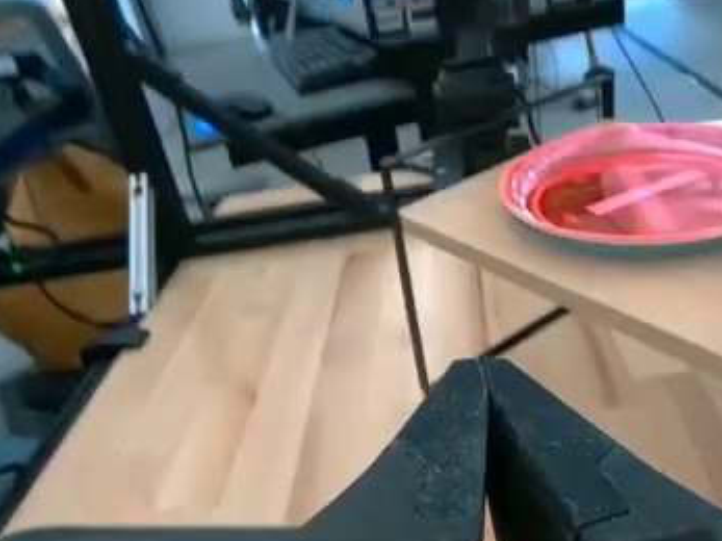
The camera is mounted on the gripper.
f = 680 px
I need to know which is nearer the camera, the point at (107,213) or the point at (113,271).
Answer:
point at (113,271)
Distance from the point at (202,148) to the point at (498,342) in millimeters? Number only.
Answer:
622
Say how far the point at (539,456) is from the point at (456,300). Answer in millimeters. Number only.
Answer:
531
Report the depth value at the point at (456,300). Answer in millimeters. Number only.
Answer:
598
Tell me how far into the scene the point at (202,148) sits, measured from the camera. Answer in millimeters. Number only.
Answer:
997
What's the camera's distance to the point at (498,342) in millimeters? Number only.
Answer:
527
